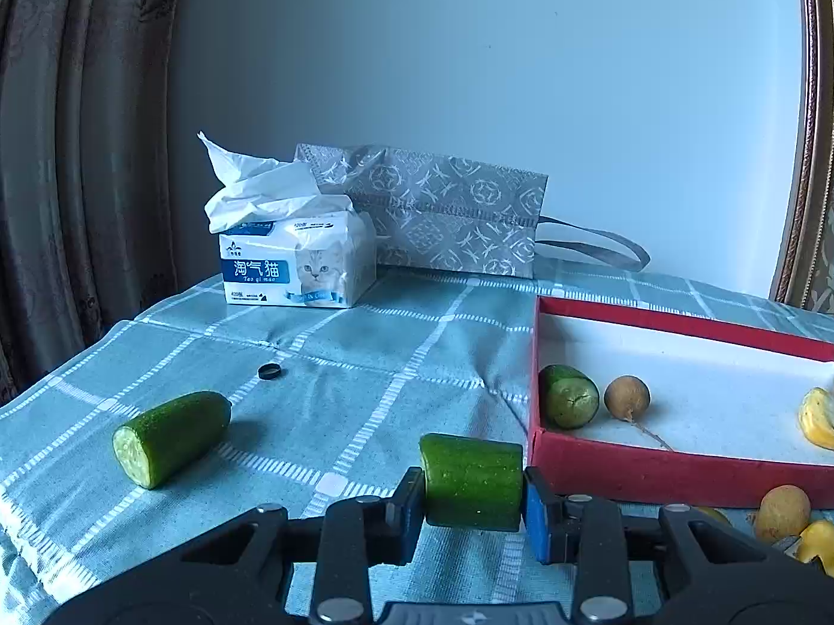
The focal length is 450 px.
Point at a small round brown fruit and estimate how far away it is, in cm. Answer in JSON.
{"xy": [627, 395], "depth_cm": 24.7}
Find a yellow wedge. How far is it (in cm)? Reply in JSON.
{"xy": [825, 421], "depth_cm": 23.7}
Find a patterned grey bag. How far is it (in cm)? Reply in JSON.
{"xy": [442, 210], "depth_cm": 46.9}
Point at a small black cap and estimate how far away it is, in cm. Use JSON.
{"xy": [270, 371], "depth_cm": 27.5}
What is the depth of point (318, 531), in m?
0.09
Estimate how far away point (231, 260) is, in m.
0.36
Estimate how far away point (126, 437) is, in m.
0.16
